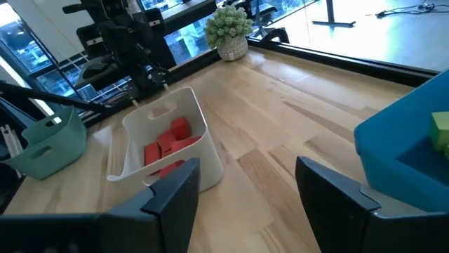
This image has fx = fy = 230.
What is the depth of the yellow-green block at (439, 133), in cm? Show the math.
True span ≈ 4.0 cm
Edges: (439, 112), (439, 150)
Apparent span = 150 − 112 = 38 px
Distance from the camera = focal length × true span ÷ apparent span = 230 × 4.0 ÷ 38 = 24.2 cm
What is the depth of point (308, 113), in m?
0.371
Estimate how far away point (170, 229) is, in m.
0.069
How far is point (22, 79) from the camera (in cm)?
301.9
